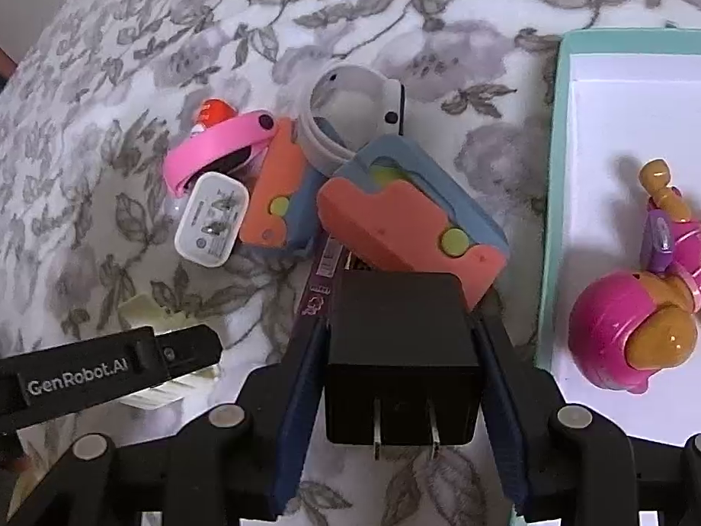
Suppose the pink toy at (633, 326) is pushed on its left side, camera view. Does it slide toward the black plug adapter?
No
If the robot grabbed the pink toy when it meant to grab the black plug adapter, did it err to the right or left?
Right
